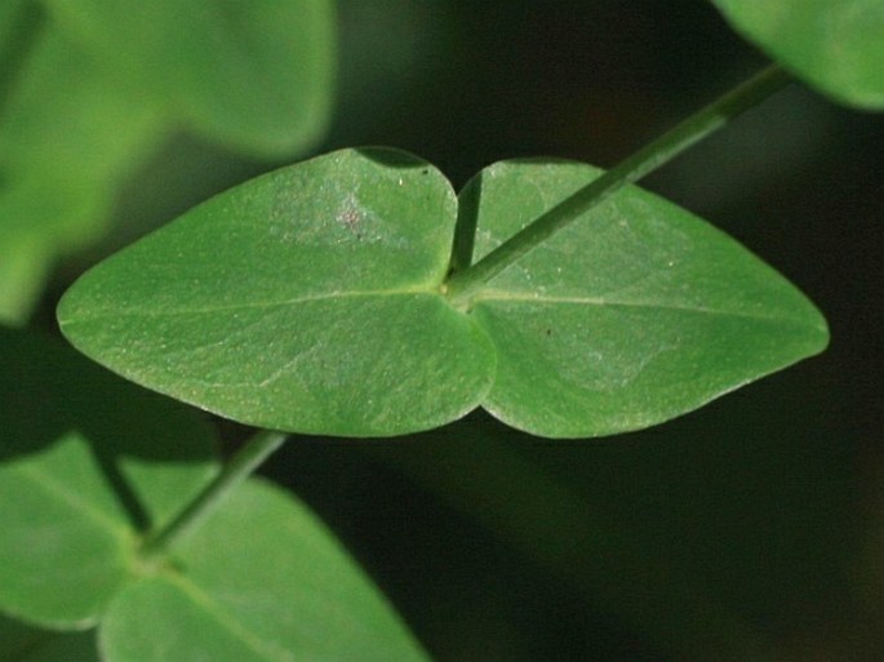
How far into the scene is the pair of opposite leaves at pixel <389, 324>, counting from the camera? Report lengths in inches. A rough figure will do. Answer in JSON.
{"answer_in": 4}
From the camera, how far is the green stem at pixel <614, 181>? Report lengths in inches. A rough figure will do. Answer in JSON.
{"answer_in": 3}
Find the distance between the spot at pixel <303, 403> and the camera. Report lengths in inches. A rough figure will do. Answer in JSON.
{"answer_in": 4}
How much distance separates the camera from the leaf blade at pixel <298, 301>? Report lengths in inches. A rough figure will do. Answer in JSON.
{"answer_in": 4}
